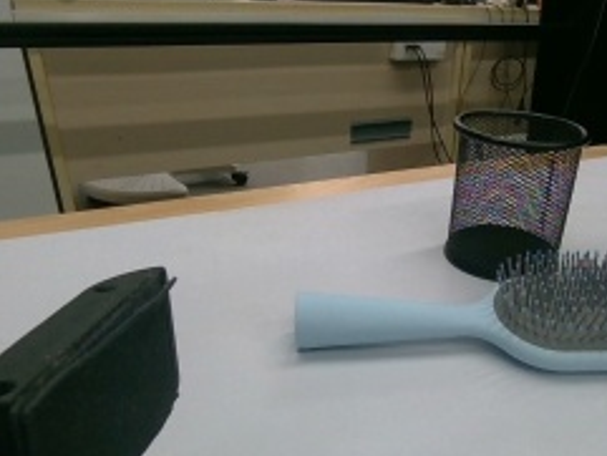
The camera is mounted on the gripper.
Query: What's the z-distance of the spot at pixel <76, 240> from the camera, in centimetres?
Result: 43.0
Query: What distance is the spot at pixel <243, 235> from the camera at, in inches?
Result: 17.1
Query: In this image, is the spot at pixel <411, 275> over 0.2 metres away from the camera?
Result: Yes
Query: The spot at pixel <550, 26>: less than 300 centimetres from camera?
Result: Yes
